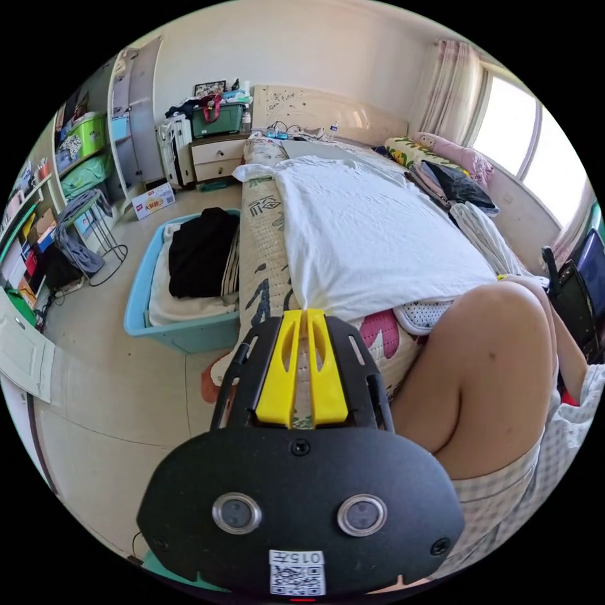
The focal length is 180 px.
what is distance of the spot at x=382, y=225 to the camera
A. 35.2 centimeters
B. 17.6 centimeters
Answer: A.
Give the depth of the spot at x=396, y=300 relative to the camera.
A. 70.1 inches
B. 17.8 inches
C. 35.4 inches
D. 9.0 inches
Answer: D.
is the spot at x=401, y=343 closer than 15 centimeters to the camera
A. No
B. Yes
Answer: A.
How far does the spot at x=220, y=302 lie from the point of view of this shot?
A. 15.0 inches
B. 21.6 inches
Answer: B.
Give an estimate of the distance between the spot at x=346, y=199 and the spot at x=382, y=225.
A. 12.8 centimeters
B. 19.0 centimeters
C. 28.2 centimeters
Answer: A.
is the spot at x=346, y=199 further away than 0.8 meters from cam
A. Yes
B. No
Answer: B.
